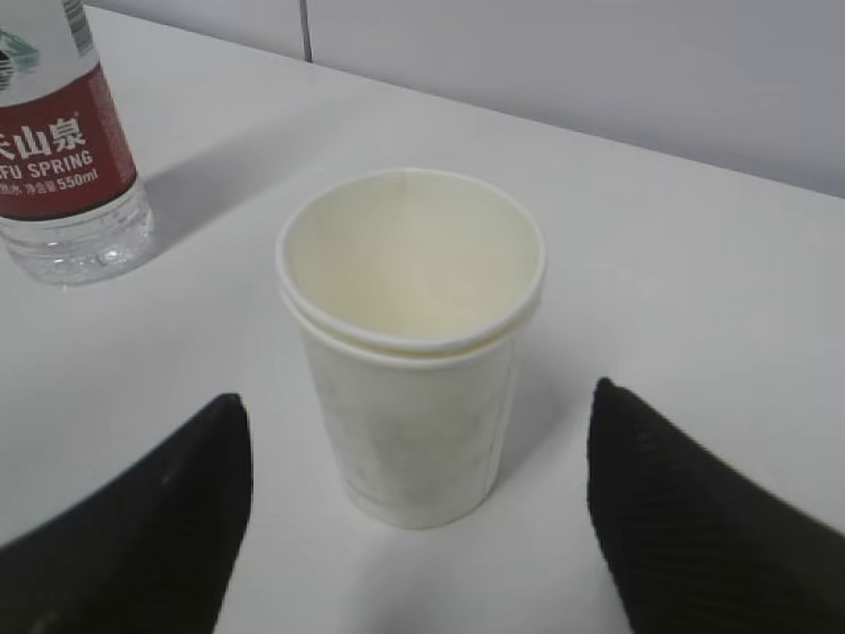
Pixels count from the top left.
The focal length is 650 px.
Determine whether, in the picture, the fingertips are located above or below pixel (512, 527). above
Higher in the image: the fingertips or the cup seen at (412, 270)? the cup seen at (412, 270)
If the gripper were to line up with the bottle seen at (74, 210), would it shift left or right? left
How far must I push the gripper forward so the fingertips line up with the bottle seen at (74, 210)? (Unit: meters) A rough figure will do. roughly 0.17 m
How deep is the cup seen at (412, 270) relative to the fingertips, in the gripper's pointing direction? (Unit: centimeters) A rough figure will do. roughly 10 cm
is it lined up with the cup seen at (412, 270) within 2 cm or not yes
